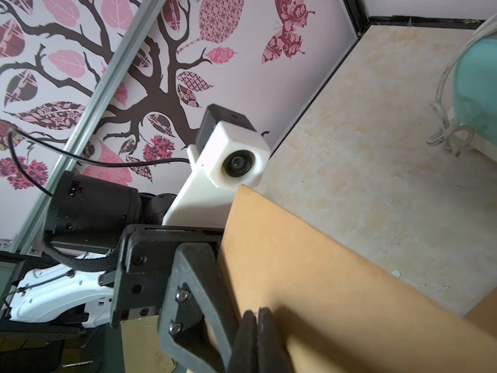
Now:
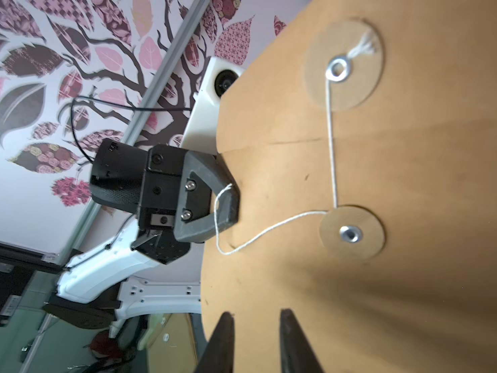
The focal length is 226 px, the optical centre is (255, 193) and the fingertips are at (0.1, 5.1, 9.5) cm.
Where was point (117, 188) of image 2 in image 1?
[81, 241]
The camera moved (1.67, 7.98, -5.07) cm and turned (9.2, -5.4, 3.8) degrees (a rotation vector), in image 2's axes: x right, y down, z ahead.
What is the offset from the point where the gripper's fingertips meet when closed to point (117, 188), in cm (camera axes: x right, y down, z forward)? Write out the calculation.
Same point in image 1: (81, 241)
Lens distortion: small
Corrected for the turn = (81, 241) rotated by (-9.2, 5.4, -3.8) degrees = (110, 287)
Shift in y = 287 - 188 = 99 px
Pixels from centre = 287 - 193 = 94 px
Depth = (focal length × move down - pixels from centre × move ahead) / shift = (226 × 7.98 - 94 × (-5.07)) / 99 = (1803.48 - (-476.58)) / 99 = 2280.06 / 99 = 23.0 cm
Right of the camera = (x - centre x) × depth / focal length = (117 - 255) × 23.0 / 226 = -14.0 cm
Down from the camera = (y - centre y) × depth / focal length = (188 - 193) × 23.0 / 226 = -0.5 cm
Offset = (right, down, depth) - fingertips = (-14.0, -0.5, 23.0) - (0.1, 5.1, 9.5) = (-14.1, -5.6, 13.5) cm
Between the fingers? no
